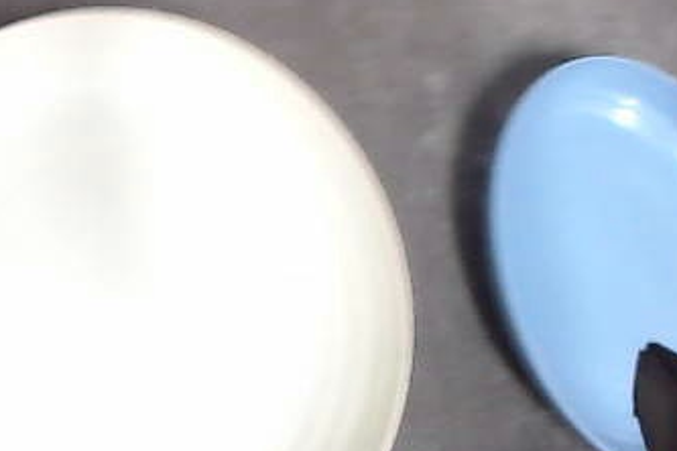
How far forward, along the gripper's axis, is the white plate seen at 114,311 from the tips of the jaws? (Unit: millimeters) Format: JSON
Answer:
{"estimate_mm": 176}
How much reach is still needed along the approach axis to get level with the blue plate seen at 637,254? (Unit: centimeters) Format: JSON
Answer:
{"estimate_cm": 30.7}
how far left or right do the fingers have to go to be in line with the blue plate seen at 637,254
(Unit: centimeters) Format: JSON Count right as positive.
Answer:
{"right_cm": 16.7}
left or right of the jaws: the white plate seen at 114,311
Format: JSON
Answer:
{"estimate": "left"}
